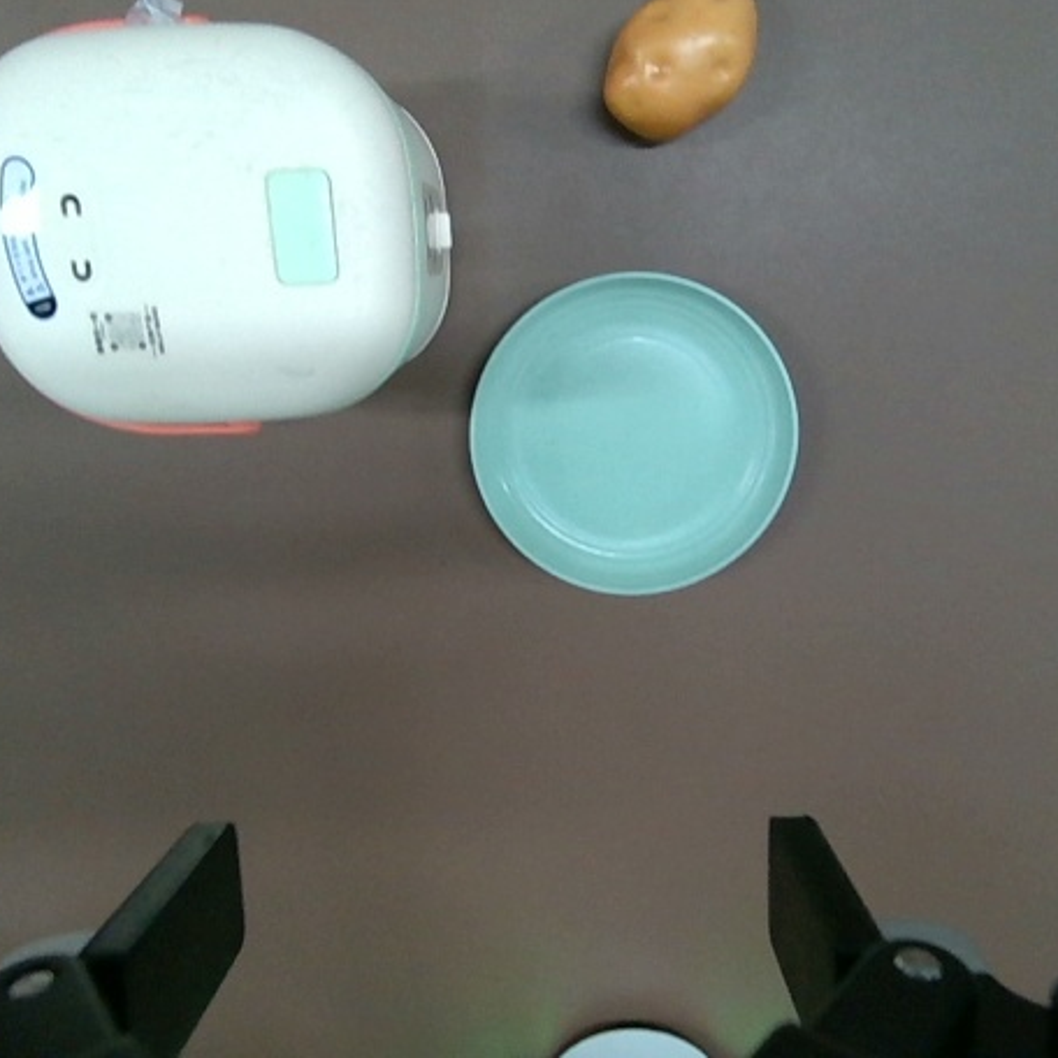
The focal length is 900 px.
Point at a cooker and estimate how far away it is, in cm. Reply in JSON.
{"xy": [189, 223], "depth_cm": 35.6}
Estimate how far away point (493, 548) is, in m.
0.585
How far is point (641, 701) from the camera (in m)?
0.610
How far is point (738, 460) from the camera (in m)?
0.558
